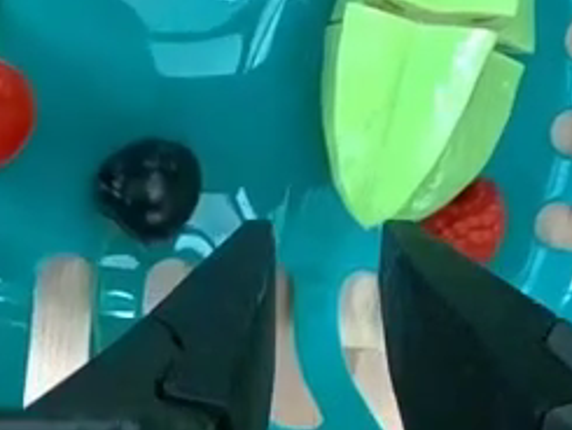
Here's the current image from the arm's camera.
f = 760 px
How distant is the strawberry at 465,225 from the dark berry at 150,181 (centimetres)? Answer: 8.0 centimetres
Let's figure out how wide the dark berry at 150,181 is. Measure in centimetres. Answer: 2.4 centimetres
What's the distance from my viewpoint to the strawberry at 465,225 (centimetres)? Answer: 19.3 centimetres
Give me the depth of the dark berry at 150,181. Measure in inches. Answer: 7.0 inches
